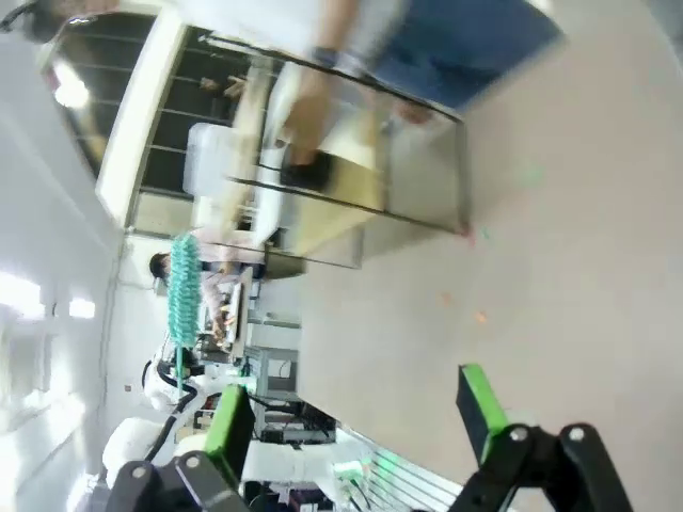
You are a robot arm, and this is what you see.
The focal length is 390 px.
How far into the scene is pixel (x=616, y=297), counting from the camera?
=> 33.1 centimetres.
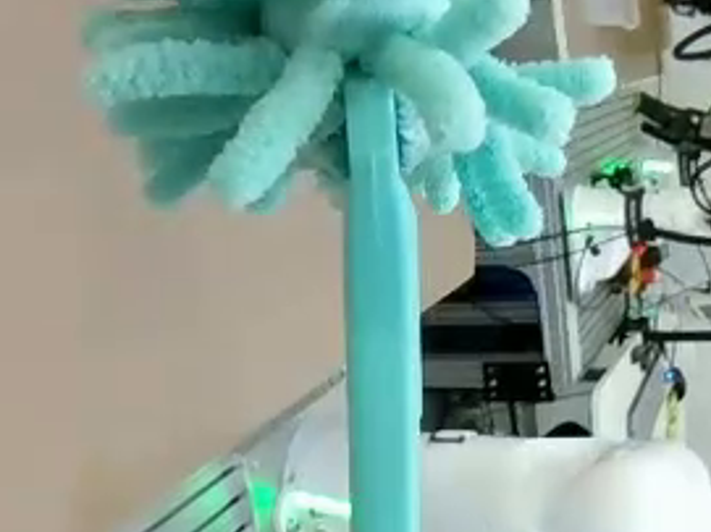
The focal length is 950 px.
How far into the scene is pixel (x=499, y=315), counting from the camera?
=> 236.6 centimetres.
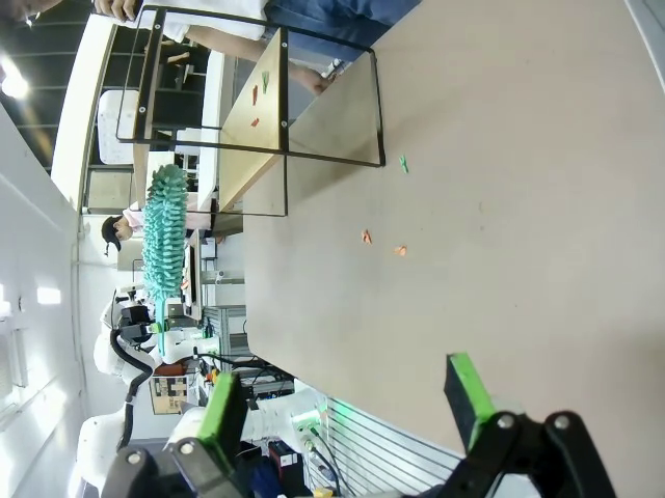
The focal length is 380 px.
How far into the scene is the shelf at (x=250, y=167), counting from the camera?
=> 56.3 centimetres.
